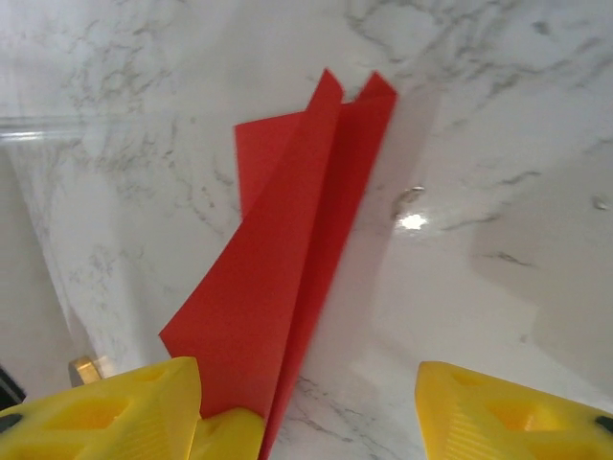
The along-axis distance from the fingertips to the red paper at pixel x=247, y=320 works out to 4.4 cm.
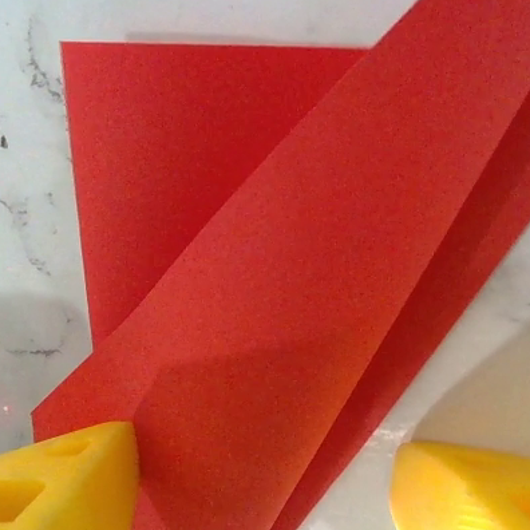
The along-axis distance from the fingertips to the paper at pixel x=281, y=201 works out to 0.6 cm.
